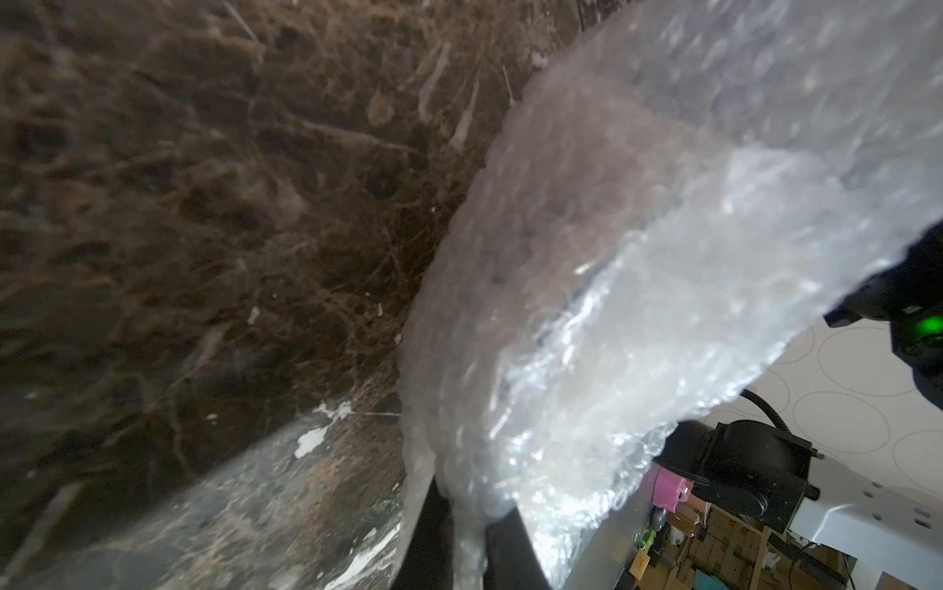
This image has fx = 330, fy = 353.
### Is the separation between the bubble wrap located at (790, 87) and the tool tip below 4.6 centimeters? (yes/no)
no

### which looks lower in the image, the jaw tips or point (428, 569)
point (428, 569)

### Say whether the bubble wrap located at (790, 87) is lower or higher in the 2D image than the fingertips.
higher

